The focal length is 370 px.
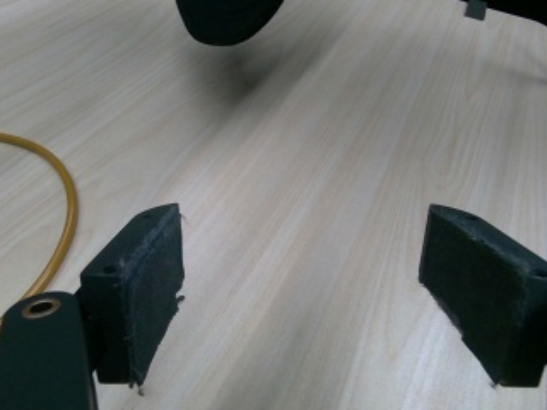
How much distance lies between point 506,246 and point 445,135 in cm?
22.9

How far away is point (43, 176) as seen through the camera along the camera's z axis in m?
0.222

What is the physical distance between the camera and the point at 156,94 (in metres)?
0.281

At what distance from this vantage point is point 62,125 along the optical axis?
25.1cm

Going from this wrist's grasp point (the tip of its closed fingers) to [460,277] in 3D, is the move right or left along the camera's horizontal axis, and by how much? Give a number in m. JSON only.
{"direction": "right", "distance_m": 0.034}

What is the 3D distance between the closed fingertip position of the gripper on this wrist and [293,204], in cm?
11.3

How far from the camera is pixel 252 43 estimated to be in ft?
1.109

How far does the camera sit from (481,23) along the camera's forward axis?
40.7 cm

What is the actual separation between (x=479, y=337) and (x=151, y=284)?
71 mm

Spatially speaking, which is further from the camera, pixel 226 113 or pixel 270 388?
pixel 226 113

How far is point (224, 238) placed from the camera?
0.681 feet

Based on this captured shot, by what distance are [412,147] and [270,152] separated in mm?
104

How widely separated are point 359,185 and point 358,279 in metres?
0.068

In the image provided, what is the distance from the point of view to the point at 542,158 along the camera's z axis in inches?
10.79

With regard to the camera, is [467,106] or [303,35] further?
[303,35]

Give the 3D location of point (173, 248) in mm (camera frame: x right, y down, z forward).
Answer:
(-25, 11, 93)

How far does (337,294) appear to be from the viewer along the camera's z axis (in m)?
0.192

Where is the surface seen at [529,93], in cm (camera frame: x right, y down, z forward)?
(22.6, -9.9, 32.8)

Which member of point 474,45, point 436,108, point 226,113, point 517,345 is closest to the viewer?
point 517,345

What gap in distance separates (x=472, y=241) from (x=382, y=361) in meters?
0.114

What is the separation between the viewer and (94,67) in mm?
295

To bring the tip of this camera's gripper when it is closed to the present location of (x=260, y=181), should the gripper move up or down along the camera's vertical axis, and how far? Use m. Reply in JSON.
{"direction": "up", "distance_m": 0.022}

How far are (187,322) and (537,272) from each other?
0.148 m

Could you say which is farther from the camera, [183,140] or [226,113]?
[226,113]

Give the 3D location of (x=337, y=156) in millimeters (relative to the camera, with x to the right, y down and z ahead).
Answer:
(44, -33, 256)

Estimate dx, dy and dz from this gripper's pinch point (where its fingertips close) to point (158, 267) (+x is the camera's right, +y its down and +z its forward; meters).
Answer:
(-0.034, 0.006, -0.031)

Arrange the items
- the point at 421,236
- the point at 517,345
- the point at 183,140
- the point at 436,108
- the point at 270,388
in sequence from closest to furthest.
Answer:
1. the point at 517,345
2. the point at 270,388
3. the point at 421,236
4. the point at 183,140
5. the point at 436,108
